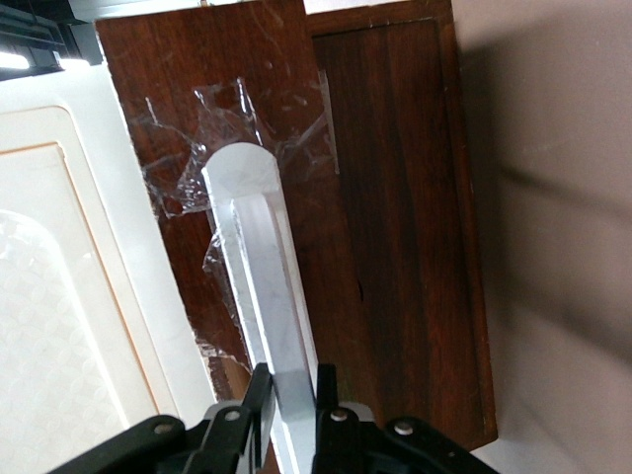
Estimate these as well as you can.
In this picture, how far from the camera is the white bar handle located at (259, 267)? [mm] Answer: It's about 140 mm away.
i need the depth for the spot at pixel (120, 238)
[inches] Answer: Estimated at 9 in.
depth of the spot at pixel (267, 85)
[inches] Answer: Roughly 6 in from the viewpoint.
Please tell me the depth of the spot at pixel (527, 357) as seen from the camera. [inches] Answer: The depth is 11 in.
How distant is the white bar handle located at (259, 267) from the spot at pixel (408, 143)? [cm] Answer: Best guess: 16 cm.
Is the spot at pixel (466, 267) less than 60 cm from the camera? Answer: yes
